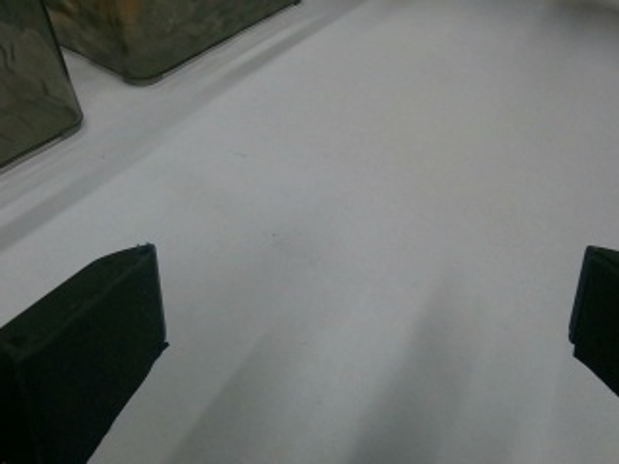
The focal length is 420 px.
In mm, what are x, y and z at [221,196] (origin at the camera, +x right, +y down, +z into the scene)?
(-35, -14, 170)

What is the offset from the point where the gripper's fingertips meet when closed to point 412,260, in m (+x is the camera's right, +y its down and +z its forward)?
(0.025, 0.003, 0.049)

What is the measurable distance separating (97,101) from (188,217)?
0.272 feet

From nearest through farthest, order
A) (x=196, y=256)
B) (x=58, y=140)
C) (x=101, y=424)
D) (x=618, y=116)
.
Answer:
(x=101, y=424) → (x=196, y=256) → (x=58, y=140) → (x=618, y=116)

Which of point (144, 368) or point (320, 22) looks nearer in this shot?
point (144, 368)

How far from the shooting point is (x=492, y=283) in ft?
0.522

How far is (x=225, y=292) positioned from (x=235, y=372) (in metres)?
0.028

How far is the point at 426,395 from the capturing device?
0.129m

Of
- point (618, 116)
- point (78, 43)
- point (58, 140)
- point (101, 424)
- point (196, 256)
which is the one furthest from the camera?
point (618, 116)

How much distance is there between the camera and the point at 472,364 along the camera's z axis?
0.137 meters

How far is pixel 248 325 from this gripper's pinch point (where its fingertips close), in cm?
4.8

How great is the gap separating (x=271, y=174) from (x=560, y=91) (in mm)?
204

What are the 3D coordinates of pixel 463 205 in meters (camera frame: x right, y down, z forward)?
(0.068, -0.012, 0.183)

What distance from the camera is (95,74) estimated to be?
0.685 ft

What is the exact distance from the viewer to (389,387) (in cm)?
12.9

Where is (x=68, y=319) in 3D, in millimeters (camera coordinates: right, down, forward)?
(-33, 12, 58)

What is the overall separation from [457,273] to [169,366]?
0.351 ft

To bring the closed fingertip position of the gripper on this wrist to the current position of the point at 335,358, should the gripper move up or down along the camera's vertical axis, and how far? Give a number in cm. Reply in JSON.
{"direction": "down", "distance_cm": 3.3}

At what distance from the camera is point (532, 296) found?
157 millimetres

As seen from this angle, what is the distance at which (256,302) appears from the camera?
0.467 feet

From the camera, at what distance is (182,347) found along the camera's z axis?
13.0 centimetres

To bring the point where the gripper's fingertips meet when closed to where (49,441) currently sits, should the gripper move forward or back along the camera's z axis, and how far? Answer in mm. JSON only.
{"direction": "back", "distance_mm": 57}

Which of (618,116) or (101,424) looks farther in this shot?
(618,116)

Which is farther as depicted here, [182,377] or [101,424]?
[182,377]

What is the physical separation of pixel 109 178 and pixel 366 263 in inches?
4.18

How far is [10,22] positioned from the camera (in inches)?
5.53

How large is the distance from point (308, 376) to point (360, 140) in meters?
0.118
